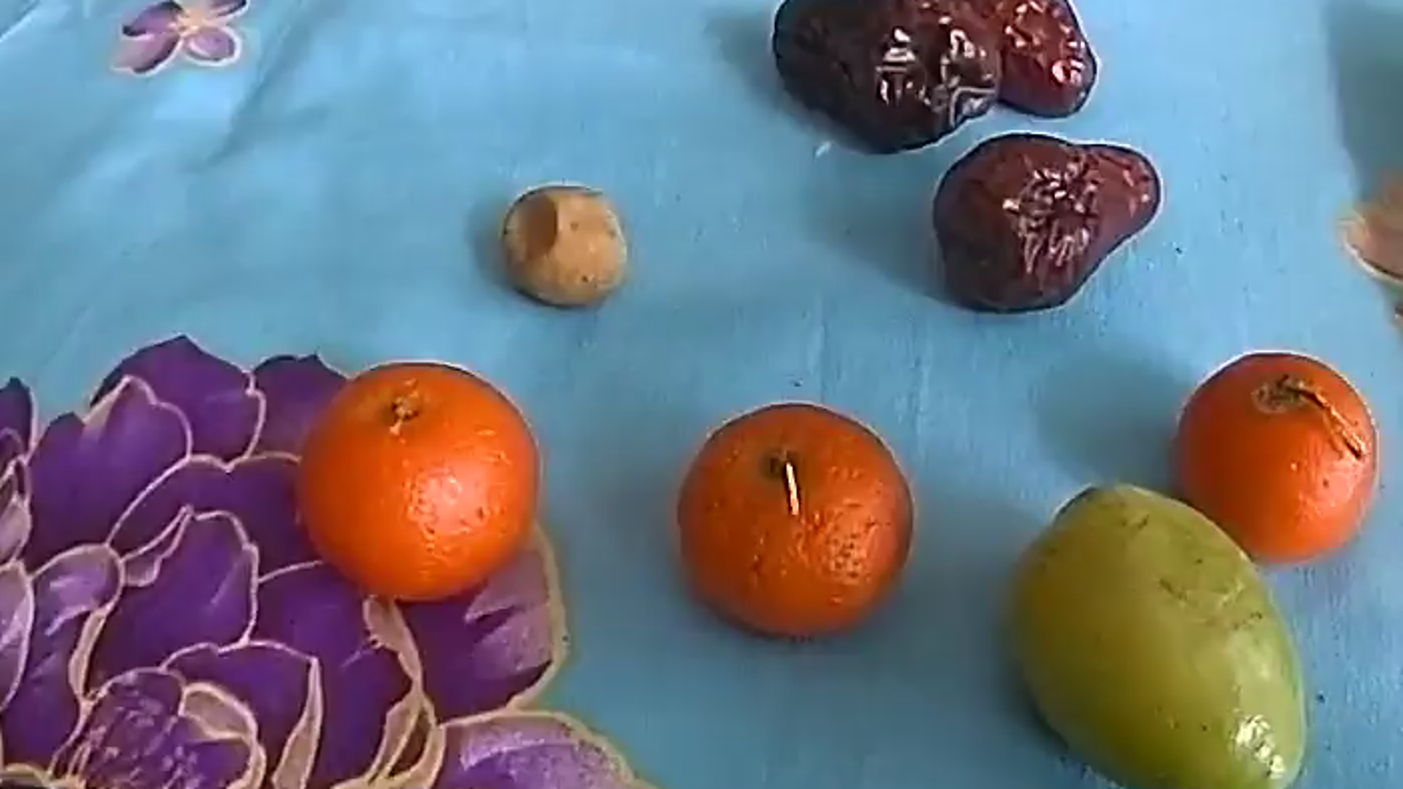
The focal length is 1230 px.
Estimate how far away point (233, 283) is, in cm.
27.3
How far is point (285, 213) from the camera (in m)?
0.29
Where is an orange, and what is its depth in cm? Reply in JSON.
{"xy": [797, 511], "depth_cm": 19.3}
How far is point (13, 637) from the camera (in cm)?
21.6
